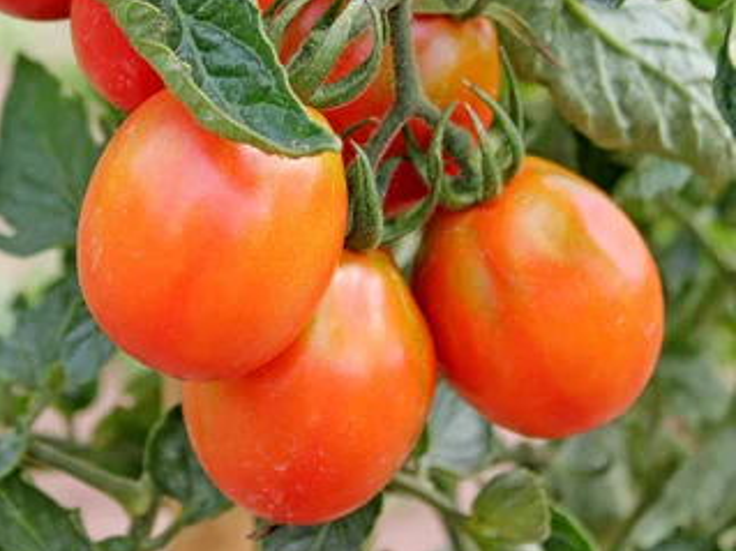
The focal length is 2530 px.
Please report the distance between the lens and the unripe green-orange tomato near [543, 303].
A) 1554 mm
B) 920 mm
C) 544 mm
C
Does the spot at [321, 383] lie beyond 270 mm of the camera?
A) No
B) Yes
B
Please compute the straight-line distance between the spot at [5, 217] and the unripe green-orange tomato near [543, 303].
A) 400 mm
B) 193 mm
B
